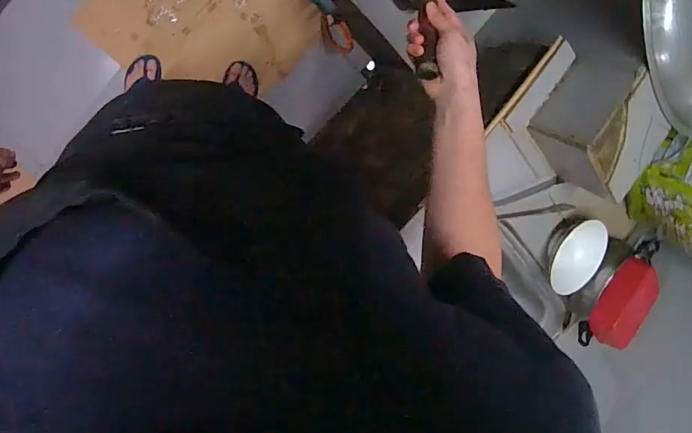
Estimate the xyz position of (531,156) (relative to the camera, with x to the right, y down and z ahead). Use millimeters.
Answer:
(359, -103, 824)

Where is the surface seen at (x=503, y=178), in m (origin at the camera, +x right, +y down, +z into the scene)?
(0.302, -0.064, 0.842)

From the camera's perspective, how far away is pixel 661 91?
66.0 cm

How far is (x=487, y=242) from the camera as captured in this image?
428 millimetres

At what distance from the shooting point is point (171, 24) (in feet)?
3.706

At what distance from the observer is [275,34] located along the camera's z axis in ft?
4.022

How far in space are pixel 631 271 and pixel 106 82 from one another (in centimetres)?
144.4

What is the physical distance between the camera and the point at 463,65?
0.450 meters

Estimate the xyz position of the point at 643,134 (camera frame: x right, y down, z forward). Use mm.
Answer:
(528, -115, 670)

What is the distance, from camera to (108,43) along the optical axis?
1.106 meters

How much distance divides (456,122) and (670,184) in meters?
0.654

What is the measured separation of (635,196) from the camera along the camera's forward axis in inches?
35.25

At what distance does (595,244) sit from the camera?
89.5cm

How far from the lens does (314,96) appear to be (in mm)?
1318
